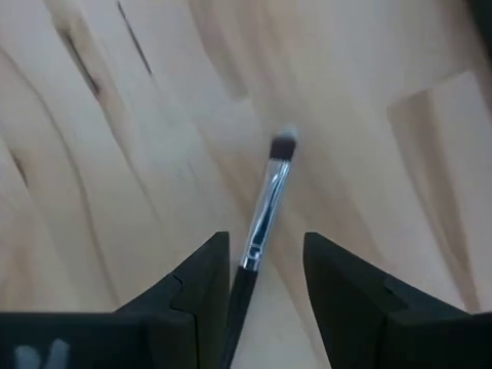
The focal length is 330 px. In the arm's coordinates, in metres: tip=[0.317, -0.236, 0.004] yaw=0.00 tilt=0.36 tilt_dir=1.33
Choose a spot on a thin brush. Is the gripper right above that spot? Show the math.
Thin brush: pixel (263, 209)
Where the gripper would land: (260, 235)
Gap right in the picture: about 0.001 m
Gap up in the picture: about 0.009 m
Picture right, in the arm's axes = (cos(yaw), sin(yaw)) = (cos(0.00), sin(0.00)) = (1.000, 0.000)
Picture up, in the arm's axes = (-sin(yaw), cos(yaw)) = (0.000, 1.000)
Move = gap right * picture right + gap up * picture up = 0.001 * (1.000, 0.000) + 0.009 * (0.000, 1.000) = (0.001, 0.009) m
Goal = tip + move = (0.317, -0.236) + (0.001, 0.009) = (0.318, -0.227) m
Distance to move = sqrt(0.001^2 + 0.009^2) = 0.009 m
Lined up (within 0.02 m)? 0.009 < 0.02, so yes
